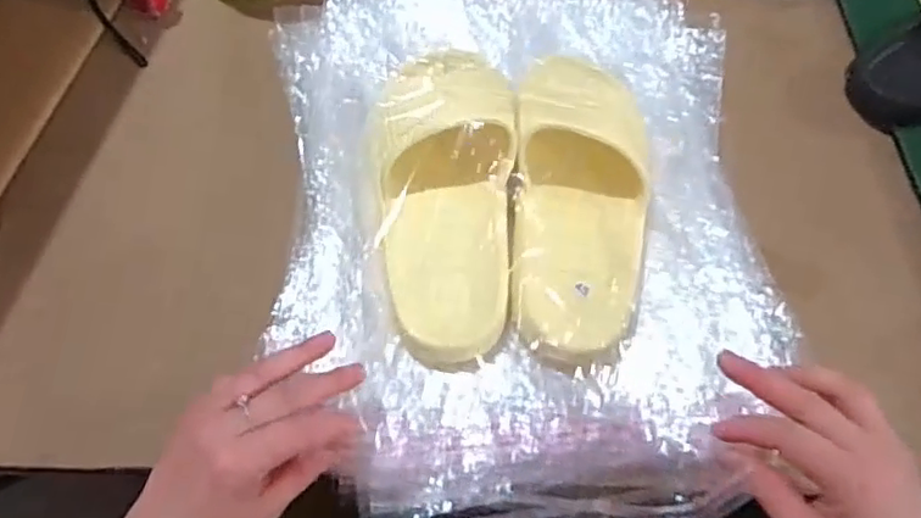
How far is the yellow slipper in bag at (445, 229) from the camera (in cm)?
53.8
